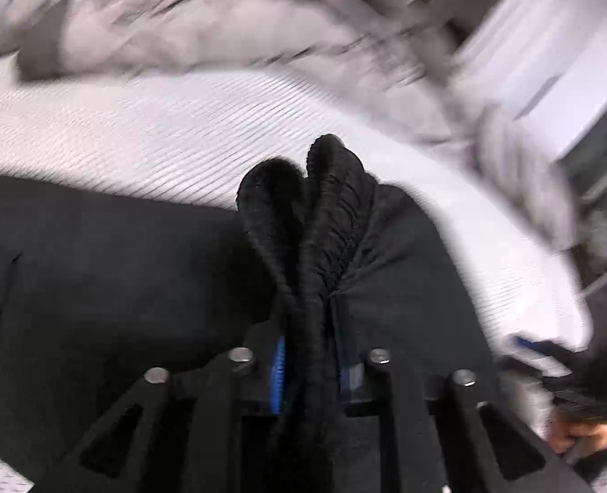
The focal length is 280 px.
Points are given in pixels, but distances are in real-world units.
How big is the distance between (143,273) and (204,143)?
0.192 m

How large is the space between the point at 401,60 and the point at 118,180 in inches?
25.91

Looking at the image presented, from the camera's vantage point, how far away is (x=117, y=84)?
0.901ft

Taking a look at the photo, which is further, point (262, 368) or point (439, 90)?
point (439, 90)

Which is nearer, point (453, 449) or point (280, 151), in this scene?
point (453, 449)

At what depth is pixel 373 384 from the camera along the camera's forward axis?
0.244ft

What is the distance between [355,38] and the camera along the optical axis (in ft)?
1.641

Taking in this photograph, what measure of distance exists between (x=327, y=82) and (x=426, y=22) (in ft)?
1.343

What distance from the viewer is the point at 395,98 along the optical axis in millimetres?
510

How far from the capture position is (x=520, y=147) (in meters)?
0.576

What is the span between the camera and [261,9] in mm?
390

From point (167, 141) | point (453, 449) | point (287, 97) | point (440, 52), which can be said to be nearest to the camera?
point (453, 449)

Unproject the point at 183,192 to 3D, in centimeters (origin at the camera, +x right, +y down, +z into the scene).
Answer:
(-11.2, -4.9, 24.2)

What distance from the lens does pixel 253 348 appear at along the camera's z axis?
0.294ft

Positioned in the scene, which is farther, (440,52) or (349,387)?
(440,52)

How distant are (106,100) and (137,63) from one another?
0.110 metres

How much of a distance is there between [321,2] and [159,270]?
25.56 inches

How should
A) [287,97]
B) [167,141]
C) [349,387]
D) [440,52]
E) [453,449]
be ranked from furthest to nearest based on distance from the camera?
[440,52] → [287,97] → [167,141] → [349,387] → [453,449]

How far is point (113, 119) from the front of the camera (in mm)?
246

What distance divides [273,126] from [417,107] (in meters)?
0.384

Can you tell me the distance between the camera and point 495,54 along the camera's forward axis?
1607mm

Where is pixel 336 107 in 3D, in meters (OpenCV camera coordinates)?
(0.060, -0.254, 0.466)

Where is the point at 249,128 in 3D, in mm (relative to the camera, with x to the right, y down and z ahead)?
(-70, -150, 331)
